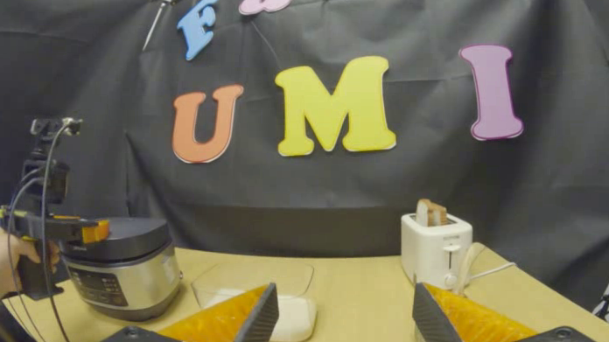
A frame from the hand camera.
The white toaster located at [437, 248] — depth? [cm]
about 50.0cm
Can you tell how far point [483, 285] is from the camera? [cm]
about 48.2cm
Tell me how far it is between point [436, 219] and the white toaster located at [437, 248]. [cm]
about 10.5cm
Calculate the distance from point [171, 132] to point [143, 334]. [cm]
about 111.3cm
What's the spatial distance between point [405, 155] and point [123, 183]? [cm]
about 112.5cm
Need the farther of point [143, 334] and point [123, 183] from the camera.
point [123, 183]
